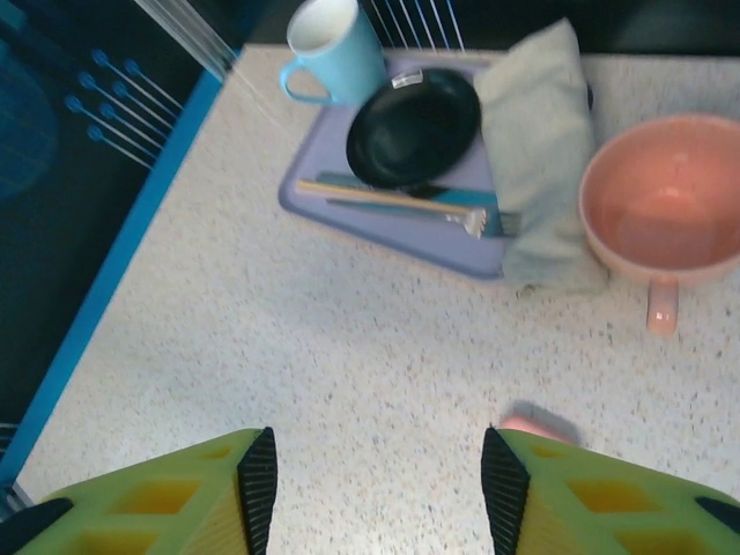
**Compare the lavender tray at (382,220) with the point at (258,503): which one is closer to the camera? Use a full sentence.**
Between the lavender tray at (382,220) and the point at (258,503), the one more in the foreground is the point at (258,503).

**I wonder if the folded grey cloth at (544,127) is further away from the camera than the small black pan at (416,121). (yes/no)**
No.

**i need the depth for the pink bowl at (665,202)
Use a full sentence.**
The pink bowl at (665,202) appears at a camera distance of 0.354 meters.

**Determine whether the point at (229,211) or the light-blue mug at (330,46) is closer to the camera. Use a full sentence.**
Of the point at (229,211) and the light-blue mug at (330,46), the one in front from the camera's view is the light-blue mug at (330,46).

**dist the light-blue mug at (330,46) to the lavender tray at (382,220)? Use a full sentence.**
Taking depth into account, the light-blue mug at (330,46) and the lavender tray at (382,220) are 0.180 meters apart.

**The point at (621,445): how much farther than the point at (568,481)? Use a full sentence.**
The point at (621,445) is more remote from the camera than the point at (568,481) by 0.261 meters.

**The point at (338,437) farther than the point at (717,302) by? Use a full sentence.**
The front-to-back separation from the point at (717,302) back to the point at (338,437) is 0.094 meters.

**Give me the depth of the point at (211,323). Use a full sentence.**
The depth of the point at (211,323) is 0.541 meters.

